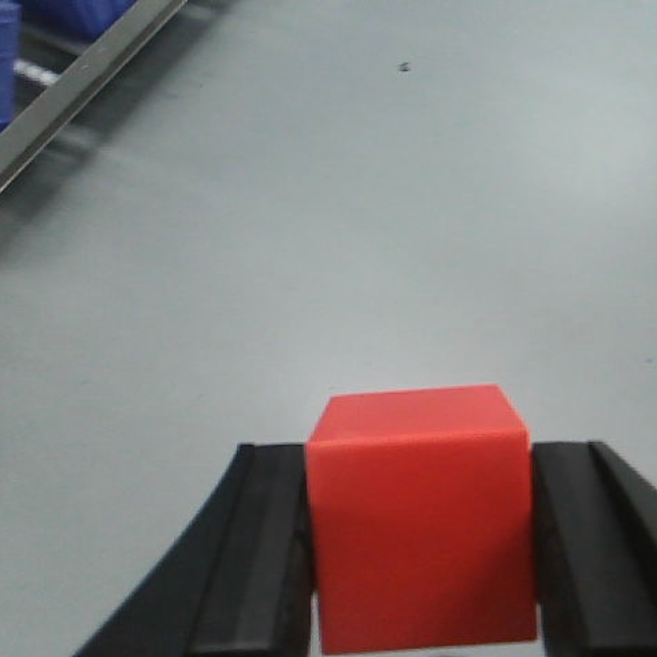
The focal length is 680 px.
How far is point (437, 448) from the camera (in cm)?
9.7
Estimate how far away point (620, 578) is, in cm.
7.9
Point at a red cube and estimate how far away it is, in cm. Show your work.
Pixel: (420, 472)
Edge pixels: (312, 526), (530, 511)
Apparent size = √((530 − 312)² + (526 − 511)²) = 219 px
True size ≈ 3.2 cm
Depth = focal length × true size / apparent size = 680 × 3.2 / 219 = 9.9 cm
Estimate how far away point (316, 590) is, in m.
0.101
